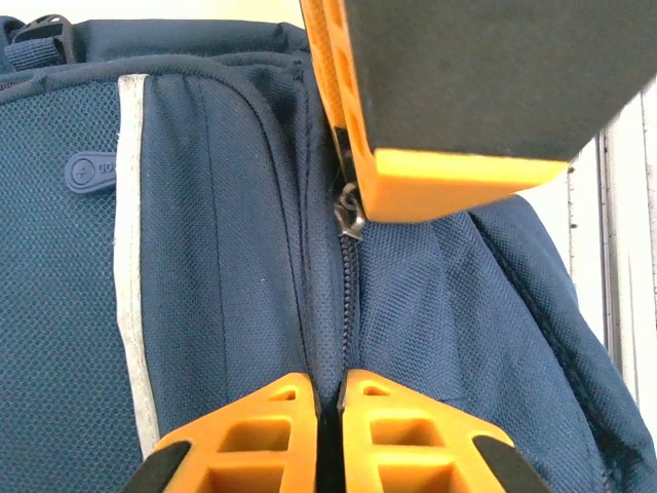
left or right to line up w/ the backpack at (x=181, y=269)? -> left
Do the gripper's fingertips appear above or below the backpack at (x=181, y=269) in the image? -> below
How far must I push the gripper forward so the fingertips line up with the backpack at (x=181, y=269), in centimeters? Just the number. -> 3.3
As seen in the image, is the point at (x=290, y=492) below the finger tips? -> yes
